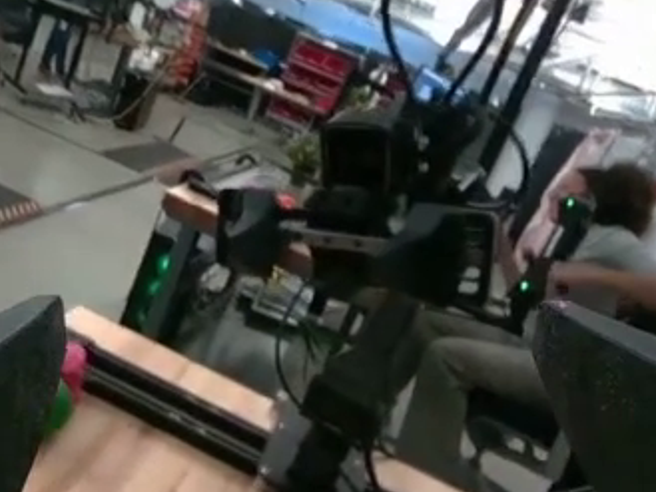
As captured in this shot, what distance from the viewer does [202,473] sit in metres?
0.721

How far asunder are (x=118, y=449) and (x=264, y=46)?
5051 millimetres

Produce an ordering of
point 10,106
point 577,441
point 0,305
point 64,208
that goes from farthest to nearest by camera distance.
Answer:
point 10,106, point 64,208, point 0,305, point 577,441

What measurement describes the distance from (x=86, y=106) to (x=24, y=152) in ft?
4.224

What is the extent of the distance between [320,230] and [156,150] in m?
5.226

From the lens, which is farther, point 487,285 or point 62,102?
point 62,102

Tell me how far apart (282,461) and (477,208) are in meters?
0.448

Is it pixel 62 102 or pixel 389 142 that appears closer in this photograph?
pixel 389 142

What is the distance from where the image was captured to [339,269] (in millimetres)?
441

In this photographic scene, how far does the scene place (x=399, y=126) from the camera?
442 millimetres

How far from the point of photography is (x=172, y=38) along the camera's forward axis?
17.478 feet

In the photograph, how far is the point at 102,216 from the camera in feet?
12.226

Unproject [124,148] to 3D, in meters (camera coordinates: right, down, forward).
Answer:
(-1.675, -0.804, 5.131)

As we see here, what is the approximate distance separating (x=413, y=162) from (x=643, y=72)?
5.141 meters

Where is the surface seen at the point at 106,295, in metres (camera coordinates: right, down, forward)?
(-1.001, 0.224, 2.833)

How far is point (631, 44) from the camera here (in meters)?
4.905

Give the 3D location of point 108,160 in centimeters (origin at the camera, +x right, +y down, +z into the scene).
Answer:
(-168.8, -66.0, 478.6)

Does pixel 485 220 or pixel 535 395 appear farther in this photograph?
pixel 535 395

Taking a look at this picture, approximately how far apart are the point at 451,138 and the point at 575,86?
16.603 feet

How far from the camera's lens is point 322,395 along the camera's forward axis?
725 millimetres

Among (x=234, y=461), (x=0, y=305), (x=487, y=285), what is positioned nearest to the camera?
(x=487, y=285)

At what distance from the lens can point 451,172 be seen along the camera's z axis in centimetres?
45.6

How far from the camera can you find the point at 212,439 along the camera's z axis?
2.502 feet
